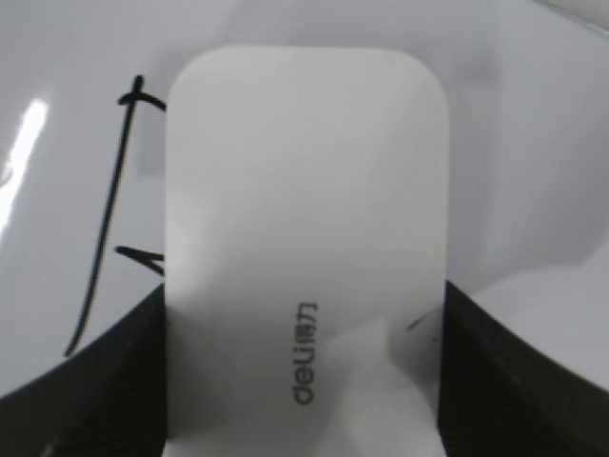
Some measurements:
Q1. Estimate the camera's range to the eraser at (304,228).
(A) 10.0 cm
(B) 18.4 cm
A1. A

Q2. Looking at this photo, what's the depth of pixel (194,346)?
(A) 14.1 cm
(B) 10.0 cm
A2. B

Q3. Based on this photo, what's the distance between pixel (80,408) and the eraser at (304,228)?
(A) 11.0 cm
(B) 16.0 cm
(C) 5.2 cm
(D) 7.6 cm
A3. C

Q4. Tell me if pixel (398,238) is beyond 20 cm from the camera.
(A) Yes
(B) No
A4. B

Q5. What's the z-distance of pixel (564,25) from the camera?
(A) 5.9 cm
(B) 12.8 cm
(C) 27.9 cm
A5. B

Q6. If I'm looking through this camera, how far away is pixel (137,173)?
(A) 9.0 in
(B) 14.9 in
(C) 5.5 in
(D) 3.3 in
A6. C

